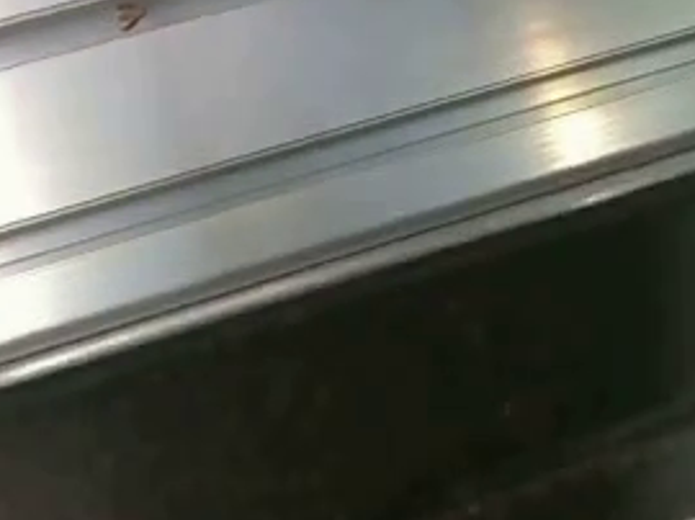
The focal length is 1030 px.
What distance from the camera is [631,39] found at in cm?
22.1

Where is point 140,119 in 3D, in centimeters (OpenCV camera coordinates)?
(-4.2, -2.8, 21.1)

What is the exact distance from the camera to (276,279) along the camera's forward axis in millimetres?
207

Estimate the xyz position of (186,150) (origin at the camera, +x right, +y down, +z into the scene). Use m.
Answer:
(-0.032, -0.022, 0.211)

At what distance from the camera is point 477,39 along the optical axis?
21.9 centimetres

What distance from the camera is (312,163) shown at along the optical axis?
0.697ft

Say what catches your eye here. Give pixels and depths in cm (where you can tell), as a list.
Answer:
- case wall (374,418)
- ribbed metal table (245,32): 21.6 cm

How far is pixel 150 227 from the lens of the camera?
0.21 meters

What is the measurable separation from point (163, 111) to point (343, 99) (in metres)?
0.04

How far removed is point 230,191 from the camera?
211 mm

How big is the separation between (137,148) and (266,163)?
0.03m

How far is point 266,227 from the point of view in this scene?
0.21 m

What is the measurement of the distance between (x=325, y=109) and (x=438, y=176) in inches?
1.08

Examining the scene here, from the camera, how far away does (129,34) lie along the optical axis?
0.701ft
